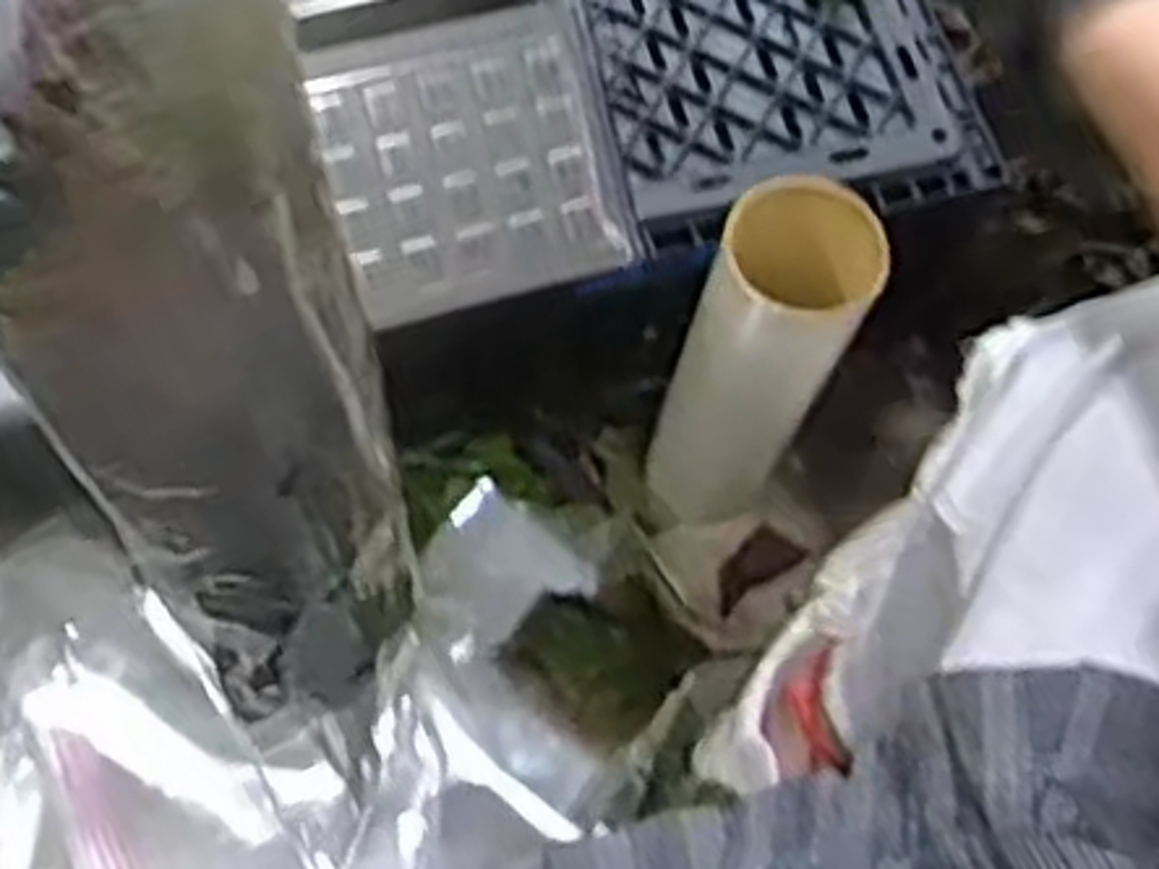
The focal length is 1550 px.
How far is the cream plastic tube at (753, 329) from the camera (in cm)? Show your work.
Opposite edges: (829, 178), (709, 524)
True span ≈ 19.9 cm
Apparent span = √((829 − 709)² + (524 − 178)²) = 366 px
Depth = focal length × true span ÷ apparent span = 1550 × 19.9 ÷ 366 = 84.3 cm
